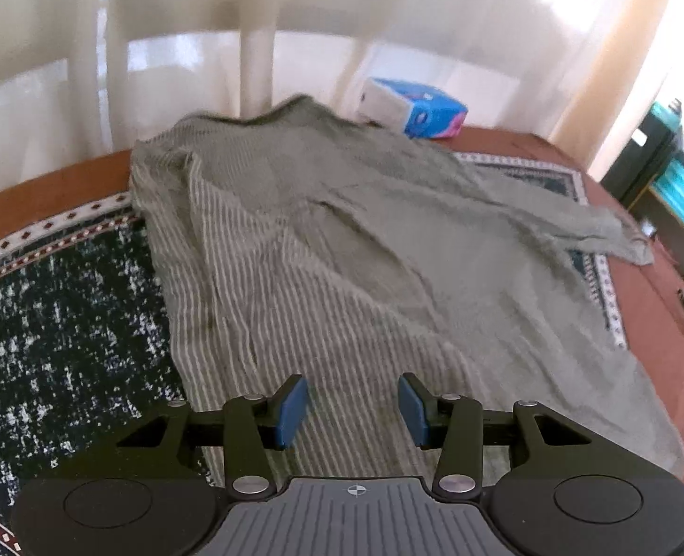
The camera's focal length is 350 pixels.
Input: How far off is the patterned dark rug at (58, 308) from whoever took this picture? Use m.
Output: From the viewpoint of this photo, the patterned dark rug at (58, 308) is 0.163 m away.
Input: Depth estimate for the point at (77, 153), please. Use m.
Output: From the lens, the point at (77, 153) is about 0.261 m away.
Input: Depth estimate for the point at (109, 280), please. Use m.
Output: From the lens, the point at (109, 280) is about 0.185 m away.
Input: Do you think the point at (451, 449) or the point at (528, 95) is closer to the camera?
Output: Between the point at (528, 95) and the point at (451, 449), the nearer to the camera turns out to be the point at (451, 449).
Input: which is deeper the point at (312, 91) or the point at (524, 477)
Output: Out of the point at (312, 91) and the point at (524, 477), the one further from the camera is the point at (312, 91).
